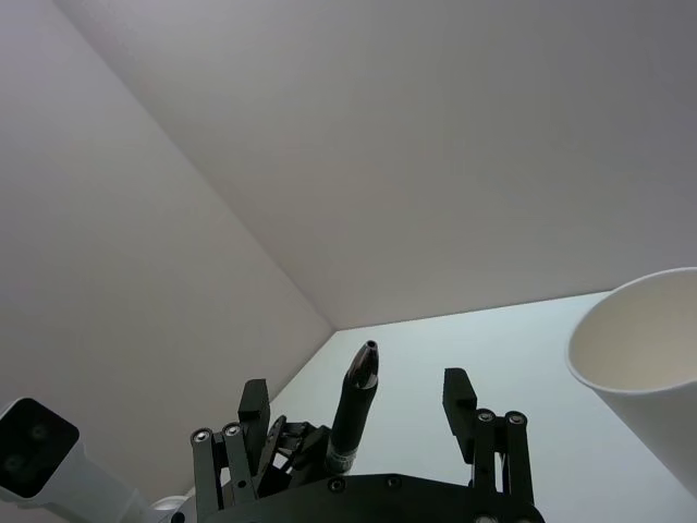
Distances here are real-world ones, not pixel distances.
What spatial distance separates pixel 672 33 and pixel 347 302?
2.052ft

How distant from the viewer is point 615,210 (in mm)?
388

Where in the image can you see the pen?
(355,403)

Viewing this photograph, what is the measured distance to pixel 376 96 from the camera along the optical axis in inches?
18.77

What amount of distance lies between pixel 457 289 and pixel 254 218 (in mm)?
443

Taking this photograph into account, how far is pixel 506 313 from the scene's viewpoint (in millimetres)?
539

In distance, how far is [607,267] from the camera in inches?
16.95

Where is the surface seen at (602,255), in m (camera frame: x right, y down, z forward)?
(0.256, -0.007, 0.424)

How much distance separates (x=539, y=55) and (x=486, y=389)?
0.32 meters

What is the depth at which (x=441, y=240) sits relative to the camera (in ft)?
1.83

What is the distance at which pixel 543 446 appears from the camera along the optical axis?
0.34 meters

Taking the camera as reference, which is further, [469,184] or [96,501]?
[469,184]

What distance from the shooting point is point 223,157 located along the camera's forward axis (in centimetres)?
77.6

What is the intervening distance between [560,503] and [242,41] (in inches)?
23.39

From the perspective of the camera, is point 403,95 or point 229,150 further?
point 229,150

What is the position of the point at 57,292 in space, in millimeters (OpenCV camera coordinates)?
(-461, 49, 680)

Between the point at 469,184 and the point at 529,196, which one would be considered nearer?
the point at 529,196

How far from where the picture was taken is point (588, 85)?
337 mm
